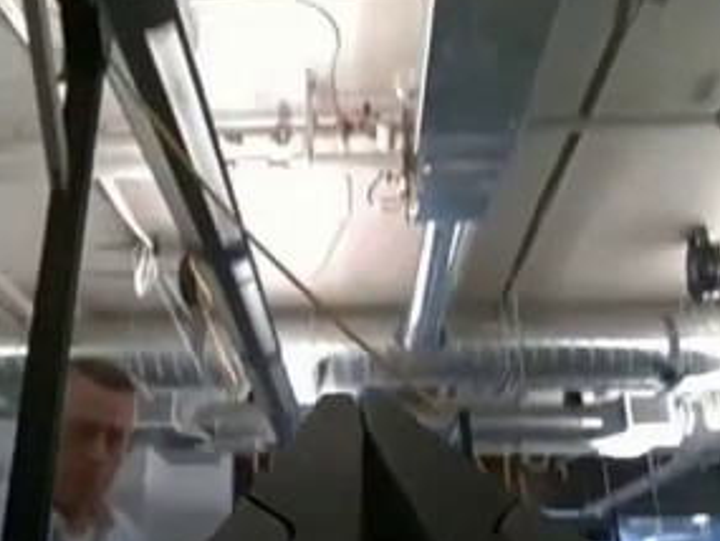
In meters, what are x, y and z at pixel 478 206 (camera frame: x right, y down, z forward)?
(0.429, -0.235, 3.075)

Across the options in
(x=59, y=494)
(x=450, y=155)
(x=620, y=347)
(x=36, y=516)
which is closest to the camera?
(x=36, y=516)

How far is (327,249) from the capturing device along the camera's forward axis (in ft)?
12.91

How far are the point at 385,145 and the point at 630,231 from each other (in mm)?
1436

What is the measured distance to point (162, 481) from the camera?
18.072 ft

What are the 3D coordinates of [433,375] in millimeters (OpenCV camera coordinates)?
(418, 617, 4861)

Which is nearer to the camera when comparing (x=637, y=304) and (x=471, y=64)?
(x=471, y=64)

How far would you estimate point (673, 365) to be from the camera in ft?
15.52

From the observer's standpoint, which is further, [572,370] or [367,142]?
[572,370]

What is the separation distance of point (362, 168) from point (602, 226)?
1298 millimetres

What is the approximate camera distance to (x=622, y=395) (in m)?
5.37

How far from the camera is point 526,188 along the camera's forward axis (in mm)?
3630

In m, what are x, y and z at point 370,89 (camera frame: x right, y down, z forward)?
(0.030, -0.645, 2.965)

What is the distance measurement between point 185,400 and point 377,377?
1259mm

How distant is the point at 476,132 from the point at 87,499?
1759 millimetres

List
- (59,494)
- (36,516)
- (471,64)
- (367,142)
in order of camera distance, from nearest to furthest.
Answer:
1. (36,516)
2. (59,494)
3. (471,64)
4. (367,142)

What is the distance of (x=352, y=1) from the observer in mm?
2585

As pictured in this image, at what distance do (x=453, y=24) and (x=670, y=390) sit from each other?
3.37 m

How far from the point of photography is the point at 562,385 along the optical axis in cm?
498.5

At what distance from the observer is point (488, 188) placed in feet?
9.74

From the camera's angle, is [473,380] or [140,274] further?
[473,380]

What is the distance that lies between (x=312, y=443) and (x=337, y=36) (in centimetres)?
273.9

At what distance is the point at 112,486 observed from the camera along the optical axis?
1409 millimetres
